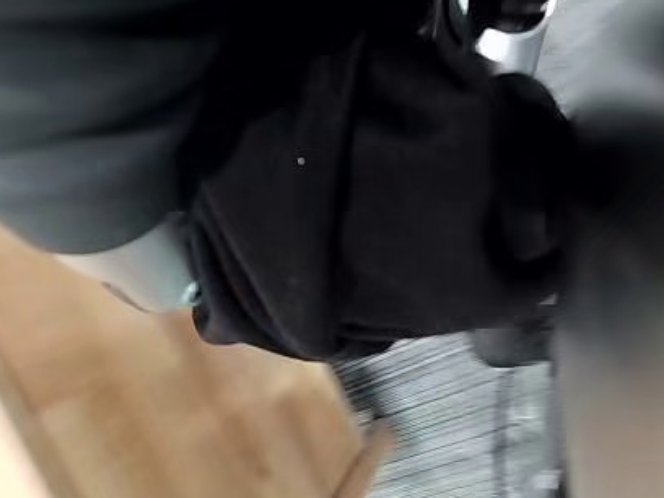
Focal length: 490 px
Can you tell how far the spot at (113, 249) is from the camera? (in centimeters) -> Roughly 9.3 centimeters.
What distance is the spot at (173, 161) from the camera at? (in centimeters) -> The camera is 7.8 centimeters from the spot at (173, 161).
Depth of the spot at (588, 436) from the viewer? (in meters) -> 0.105 meters from the camera.
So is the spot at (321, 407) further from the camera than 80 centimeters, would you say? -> no
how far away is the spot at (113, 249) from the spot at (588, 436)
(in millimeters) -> Around 105 millimeters, point to point.
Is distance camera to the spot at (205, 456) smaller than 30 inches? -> yes
